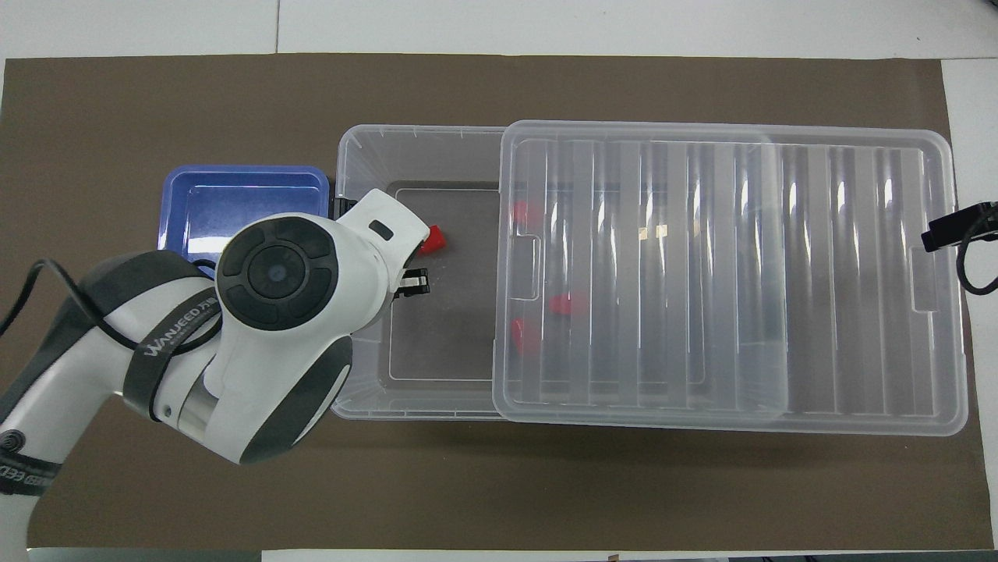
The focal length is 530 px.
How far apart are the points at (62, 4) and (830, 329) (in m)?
1.314
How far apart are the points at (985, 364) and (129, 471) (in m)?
1.346
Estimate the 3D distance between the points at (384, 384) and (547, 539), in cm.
34.5
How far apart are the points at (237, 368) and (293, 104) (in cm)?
68.9
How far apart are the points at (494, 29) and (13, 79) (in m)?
0.825
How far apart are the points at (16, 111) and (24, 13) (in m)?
0.179
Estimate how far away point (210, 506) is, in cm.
81.2
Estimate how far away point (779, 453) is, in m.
0.819
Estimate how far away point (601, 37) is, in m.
0.908
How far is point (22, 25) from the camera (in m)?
0.919
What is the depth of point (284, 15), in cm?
91.3
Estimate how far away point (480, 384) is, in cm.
83.9
